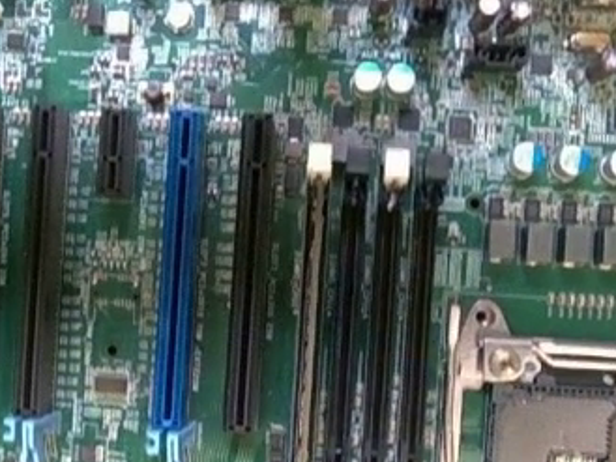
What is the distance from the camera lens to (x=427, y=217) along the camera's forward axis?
211mm

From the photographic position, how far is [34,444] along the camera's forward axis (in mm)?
194

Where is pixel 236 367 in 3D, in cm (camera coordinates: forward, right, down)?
(20.6, -2.0, 3.9)

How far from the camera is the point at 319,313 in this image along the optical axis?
211mm

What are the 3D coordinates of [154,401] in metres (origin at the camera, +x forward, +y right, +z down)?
(0.204, -0.044, 0.048)

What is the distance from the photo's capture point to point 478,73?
219 mm

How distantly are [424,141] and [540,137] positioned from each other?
0.107ft

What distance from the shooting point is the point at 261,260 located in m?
0.210

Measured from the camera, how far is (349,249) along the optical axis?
0.211 m

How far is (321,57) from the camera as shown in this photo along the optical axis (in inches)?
8.67

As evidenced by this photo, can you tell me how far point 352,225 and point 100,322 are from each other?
7.9 centimetres

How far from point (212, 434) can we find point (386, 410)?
5.1 cm

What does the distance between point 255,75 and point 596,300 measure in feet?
0.383

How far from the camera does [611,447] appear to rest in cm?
20.8

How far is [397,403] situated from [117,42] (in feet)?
0.439

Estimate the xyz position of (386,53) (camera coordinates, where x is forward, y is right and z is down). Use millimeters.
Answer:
(220, 22, -51)

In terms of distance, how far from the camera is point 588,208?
0.708ft

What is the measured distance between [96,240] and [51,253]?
0.53 inches
